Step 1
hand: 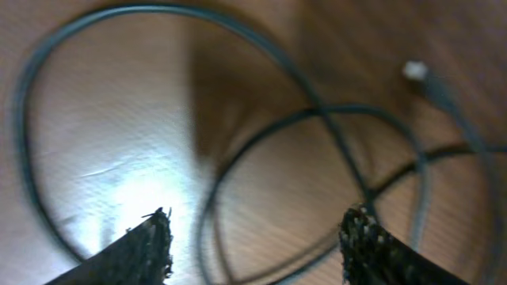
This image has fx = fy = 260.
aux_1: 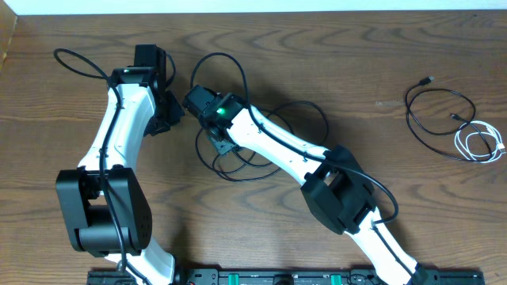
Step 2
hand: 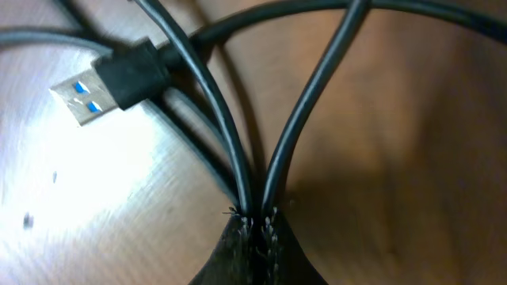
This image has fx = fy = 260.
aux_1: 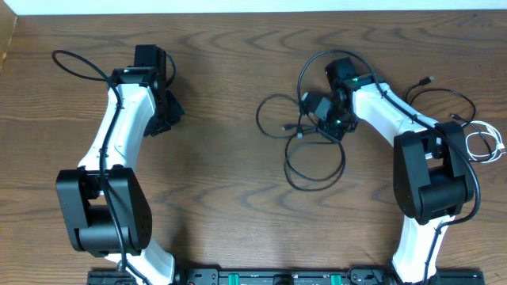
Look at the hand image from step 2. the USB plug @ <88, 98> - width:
17 mm
